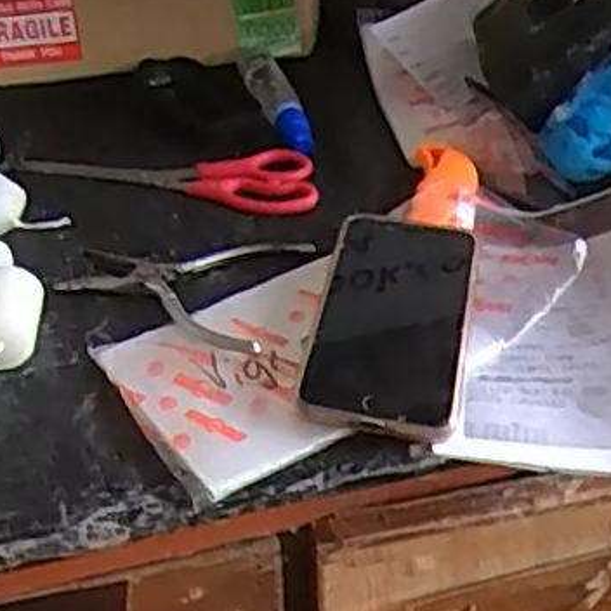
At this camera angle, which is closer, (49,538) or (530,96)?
(49,538)

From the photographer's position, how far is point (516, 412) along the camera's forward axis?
489 millimetres

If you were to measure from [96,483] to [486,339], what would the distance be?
0.22 metres

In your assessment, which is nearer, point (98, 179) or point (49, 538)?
point (49, 538)

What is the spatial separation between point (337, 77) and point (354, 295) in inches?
27.18

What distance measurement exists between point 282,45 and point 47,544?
0.51 metres

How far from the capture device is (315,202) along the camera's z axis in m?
0.63

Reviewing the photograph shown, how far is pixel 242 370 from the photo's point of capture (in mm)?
497

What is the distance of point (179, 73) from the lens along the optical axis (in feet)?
2.40

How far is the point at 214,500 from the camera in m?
0.44

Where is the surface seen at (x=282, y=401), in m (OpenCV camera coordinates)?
(-0.011, 0.046, 0.482)

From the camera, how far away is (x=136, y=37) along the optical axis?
768 millimetres

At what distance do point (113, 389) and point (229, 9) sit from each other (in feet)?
1.33

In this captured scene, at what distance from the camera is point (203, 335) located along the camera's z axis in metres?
0.51

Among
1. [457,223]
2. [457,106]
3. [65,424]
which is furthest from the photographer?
[457,106]

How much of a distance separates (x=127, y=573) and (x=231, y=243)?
214mm

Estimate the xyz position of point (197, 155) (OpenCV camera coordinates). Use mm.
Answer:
(-73, -101, 678)

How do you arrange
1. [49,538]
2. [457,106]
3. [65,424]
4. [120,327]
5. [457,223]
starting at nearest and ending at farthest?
[49,538] → [65,424] → [120,327] → [457,223] → [457,106]

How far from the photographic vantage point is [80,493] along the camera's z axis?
0.44m

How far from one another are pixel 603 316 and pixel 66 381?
281 millimetres

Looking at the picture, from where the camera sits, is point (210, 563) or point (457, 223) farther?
point (457, 223)

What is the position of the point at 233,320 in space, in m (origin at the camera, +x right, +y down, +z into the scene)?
(-0.038, 0.008, 0.529)

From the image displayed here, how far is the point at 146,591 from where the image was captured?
18.16 inches
